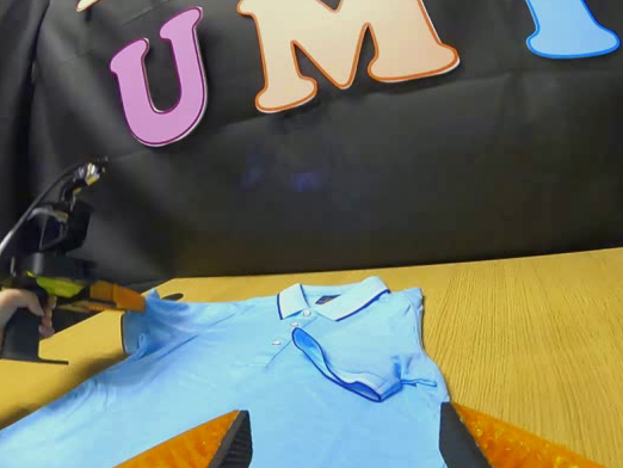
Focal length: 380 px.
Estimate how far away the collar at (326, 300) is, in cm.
53.6
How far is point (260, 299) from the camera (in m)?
0.58
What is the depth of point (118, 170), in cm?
76.8
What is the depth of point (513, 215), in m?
0.58
